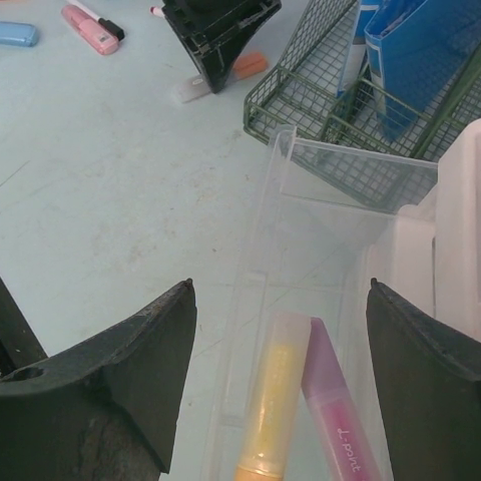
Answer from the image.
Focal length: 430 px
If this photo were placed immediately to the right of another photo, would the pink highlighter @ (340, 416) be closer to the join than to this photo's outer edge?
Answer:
no
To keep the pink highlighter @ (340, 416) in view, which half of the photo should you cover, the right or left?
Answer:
left
